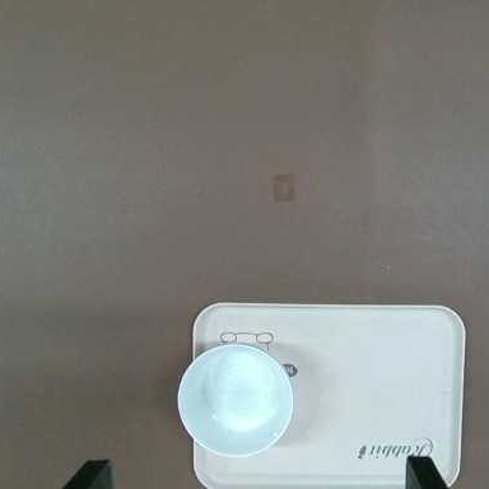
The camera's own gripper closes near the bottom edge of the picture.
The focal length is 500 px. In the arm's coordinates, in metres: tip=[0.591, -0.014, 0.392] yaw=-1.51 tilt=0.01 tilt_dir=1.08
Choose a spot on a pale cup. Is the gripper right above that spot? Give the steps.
Pale cup: pixel (237, 399)
Spot straight below the gripper: (287, 306)
Offset right in the image ~ -0.057 m
Offset up in the image ~ -0.101 m
Image right, in the arm's axes = (cos(yaw), sin(yaw)) = (cos(-1.51), sin(-1.51)) = (0.061, -0.998)
Image up, in the arm's axes = (-sin(yaw), cos(yaw)) = (0.998, 0.061)
Move = offset right * image right + offset up * image up = -0.057 * (0.061, -0.998) + (-0.101) * (0.998, 0.061) = (-0.104, 0.051) m
Goal = tip + move = (0.591, -0.014) + (-0.104, 0.051) = (0.487, 0.037) m
Distance to move = sqrt((-0.104)**2 + 0.051**2) = 0.116 m
Lined up (within 0.02 m)? 0.116 >= 0.02, so no
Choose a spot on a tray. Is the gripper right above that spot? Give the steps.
Tray: pixel (378, 376)
Spot straight below the gripper: (287, 306)
Offset right in the image ~ 0.103 m
Offset up in the image ~ -0.082 m
Image right, in the arm's axes = (cos(yaw), sin(yaw)) = (cos(-1.51), sin(-1.51)) = (0.061, -0.998)
Image up, in the arm's axes = (-sin(yaw), cos(yaw)) = (0.998, 0.061)
Move = offset right * image right + offset up * image up = 0.103 * (0.061, -0.998) + (-0.082) * (0.998, 0.061) = (-0.076, -0.108) m
Goal = tip + move = (0.591, -0.014) + (-0.076, -0.108) = (0.515, -0.122) m
Distance to move = sqrt((-0.076)**2 + (-0.108)**2) = 0.132 m
Lined up (within 0.02 m)? 0.132 >= 0.02, so no
